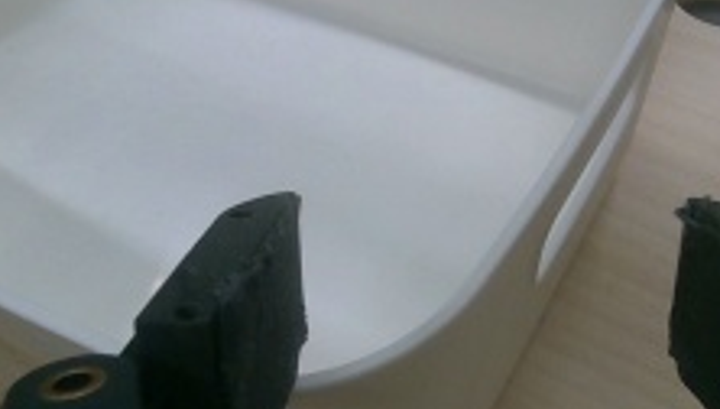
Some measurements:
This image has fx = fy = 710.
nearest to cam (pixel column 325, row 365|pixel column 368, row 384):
pixel column 368, row 384
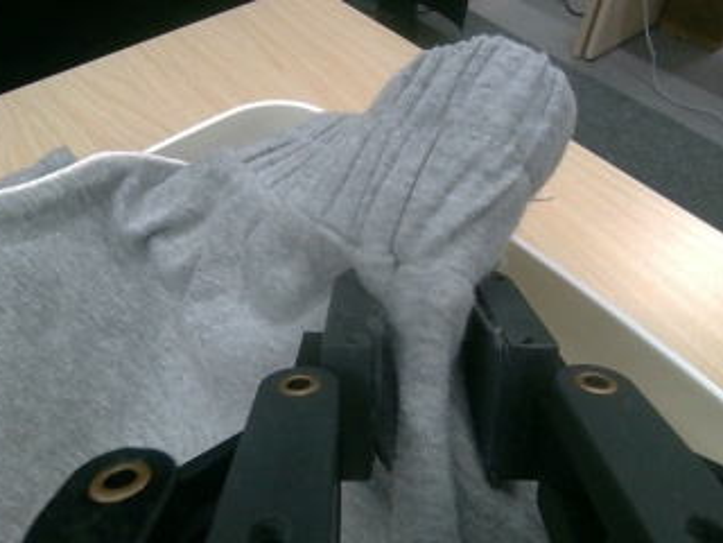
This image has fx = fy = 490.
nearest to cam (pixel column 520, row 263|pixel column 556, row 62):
pixel column 520, row 263
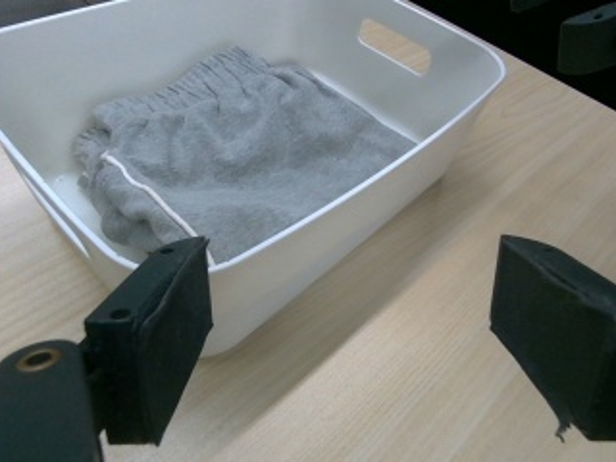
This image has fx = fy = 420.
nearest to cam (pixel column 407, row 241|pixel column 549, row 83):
pixel column 407, row 241
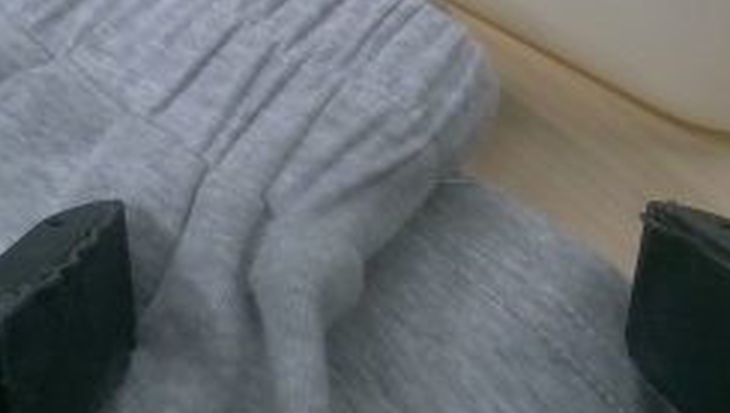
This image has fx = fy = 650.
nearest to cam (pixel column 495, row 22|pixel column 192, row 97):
pixel column 192, row 97
